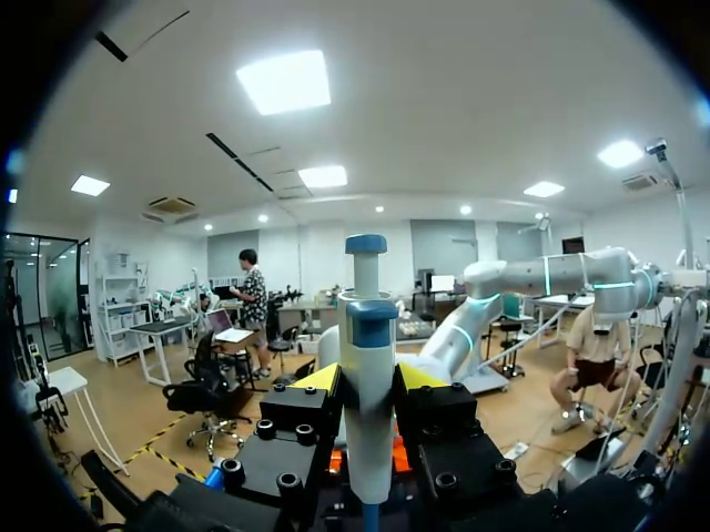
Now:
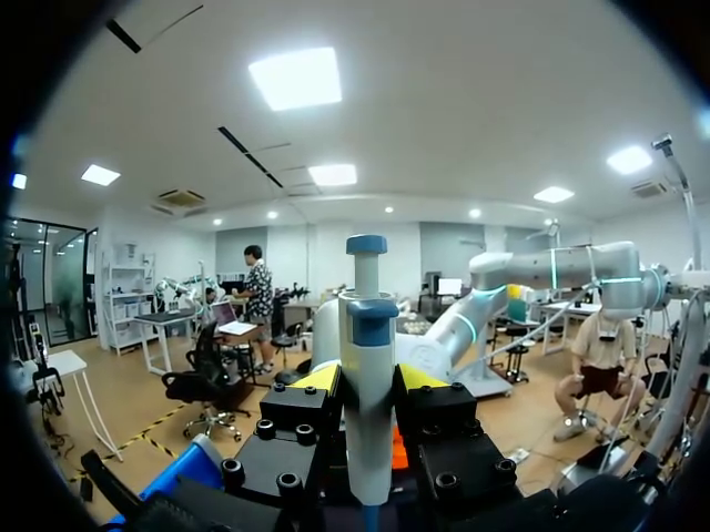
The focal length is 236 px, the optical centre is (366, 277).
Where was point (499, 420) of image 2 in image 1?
[497, 415]
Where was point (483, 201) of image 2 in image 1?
[473, 198]
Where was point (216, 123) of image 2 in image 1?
[205, 130]
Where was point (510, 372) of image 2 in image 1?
[506, 367]
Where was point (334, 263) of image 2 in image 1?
[326, 264]
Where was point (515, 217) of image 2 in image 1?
[505, 213]
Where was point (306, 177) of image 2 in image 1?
[296, 180]
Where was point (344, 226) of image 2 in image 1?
[335, 227]
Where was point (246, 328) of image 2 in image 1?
[243, 335]
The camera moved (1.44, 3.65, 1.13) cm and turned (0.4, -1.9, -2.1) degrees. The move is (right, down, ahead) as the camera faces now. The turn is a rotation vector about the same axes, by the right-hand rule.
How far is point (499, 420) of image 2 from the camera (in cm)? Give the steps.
In image 1: (497, 415)
Lens distortion: too large to triangulate
Depth: about 150.8 cm
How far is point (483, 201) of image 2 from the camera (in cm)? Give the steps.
In image 1: (473, 198)
Lens distortion: too large to triangulate
Depth: about 374.2 cm
